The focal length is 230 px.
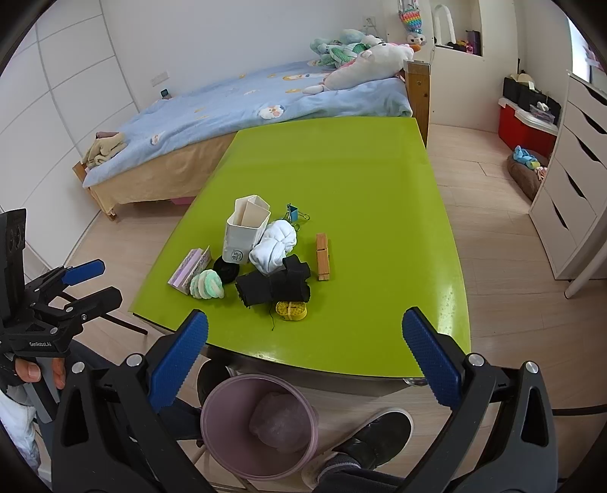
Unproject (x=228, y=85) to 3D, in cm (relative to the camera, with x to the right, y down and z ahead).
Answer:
(-52.4, -112.5, 130.3)

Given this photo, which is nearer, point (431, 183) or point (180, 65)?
point (431, 183)

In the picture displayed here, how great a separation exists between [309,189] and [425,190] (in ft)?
0.612

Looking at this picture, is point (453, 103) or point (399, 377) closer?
point (399, 377)

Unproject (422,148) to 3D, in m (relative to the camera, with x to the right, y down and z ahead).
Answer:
(0.241, -0.196, 0.401)

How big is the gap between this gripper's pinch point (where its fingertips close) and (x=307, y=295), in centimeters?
9.5

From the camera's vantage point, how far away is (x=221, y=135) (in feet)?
2.197

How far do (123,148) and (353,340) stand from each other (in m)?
1.594

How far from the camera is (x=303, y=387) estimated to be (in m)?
0.508

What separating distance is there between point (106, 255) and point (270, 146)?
1.319 m

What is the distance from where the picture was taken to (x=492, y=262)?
1.957 ft

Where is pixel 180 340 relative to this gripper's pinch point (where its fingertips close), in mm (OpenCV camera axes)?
(-50, 1, -51)

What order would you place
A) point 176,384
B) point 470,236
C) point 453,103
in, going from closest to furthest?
point 176,384
point 470,236
point 453,103

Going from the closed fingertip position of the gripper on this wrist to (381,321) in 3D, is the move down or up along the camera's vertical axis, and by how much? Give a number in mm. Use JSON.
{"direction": "down", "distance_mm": 38}

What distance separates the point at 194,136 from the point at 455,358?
0.875 metres

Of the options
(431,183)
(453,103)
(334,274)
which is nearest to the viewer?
(334,274)

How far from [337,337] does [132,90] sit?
110.38 inches

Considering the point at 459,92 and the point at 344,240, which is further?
the point at 459,92

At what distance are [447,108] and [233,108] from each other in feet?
4.545

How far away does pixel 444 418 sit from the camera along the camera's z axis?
1.217 ft

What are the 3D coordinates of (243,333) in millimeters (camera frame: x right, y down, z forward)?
(-64, 93, 231)

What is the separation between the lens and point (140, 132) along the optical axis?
42.79 inches

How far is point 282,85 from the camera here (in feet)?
3.082

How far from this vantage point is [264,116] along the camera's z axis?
608mm

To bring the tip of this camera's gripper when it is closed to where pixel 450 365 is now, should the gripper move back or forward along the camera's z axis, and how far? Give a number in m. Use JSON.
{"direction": "back", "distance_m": 0.068}

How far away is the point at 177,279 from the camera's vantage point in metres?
0.272

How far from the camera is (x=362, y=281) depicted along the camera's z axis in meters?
0.246
